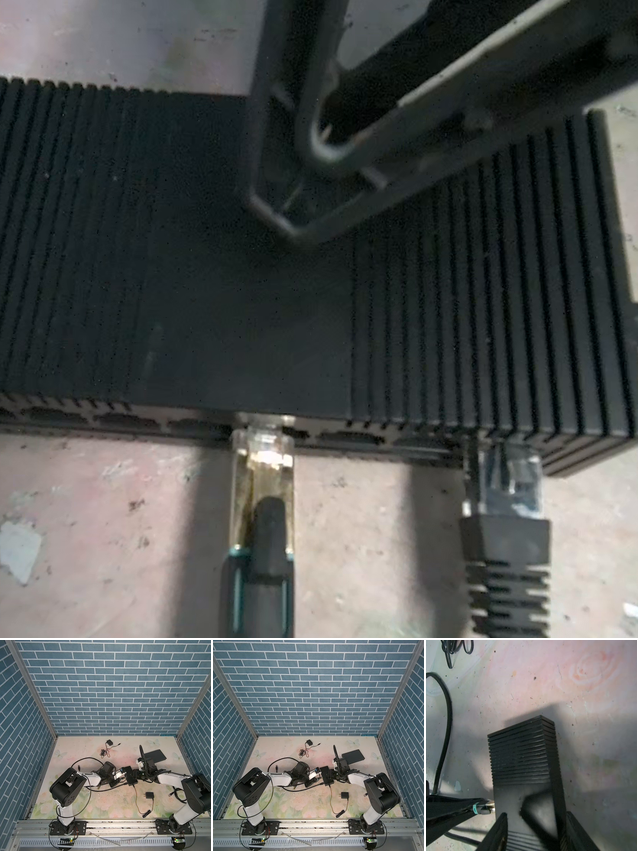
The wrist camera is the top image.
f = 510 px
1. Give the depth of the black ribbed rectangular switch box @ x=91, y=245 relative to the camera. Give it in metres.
Approximately 0.101 metres.
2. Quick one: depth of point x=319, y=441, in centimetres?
10.4 centimetres.
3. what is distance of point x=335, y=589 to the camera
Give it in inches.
About 3.9 inches.
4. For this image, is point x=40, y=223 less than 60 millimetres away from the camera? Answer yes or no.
No
